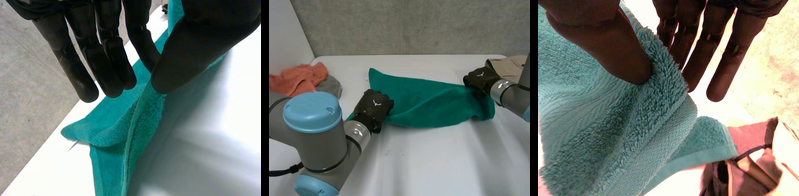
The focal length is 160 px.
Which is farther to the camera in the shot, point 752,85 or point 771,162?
point 752,85

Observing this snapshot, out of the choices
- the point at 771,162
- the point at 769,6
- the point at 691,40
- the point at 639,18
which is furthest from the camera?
the point at 639,18

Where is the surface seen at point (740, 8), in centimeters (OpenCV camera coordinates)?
(4.5, -5.3, 9.6)

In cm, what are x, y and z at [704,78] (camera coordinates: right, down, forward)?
(11.2, -5.5, 48.3)

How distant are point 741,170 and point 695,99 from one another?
19.5 cm

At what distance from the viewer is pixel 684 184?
217 mm

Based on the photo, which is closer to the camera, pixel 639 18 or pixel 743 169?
pixel 743 169

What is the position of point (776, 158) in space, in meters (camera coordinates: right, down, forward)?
(0.118, 0.066, 0.172)

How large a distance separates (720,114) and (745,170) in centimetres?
21.4

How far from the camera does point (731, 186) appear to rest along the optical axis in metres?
0.178

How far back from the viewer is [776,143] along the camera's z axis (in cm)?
21.0

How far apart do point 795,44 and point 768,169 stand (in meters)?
0.413

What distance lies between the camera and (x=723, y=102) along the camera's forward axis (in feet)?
1.538

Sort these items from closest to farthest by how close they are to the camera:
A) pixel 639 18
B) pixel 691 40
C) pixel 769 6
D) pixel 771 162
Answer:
pixel 769 6 → pixel 691 40 → pixel 771 162 → pixel 639 18

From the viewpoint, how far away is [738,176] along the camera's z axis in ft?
0.636

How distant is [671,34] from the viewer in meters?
0.132

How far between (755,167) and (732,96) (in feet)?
1.247

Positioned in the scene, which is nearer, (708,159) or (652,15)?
(708,159)

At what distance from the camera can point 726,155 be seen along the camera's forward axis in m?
0.208

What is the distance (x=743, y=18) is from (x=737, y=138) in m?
0.168

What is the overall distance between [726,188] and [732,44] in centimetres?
16.4

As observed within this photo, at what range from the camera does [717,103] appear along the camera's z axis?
43.5 centimetres

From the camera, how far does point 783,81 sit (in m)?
0.476
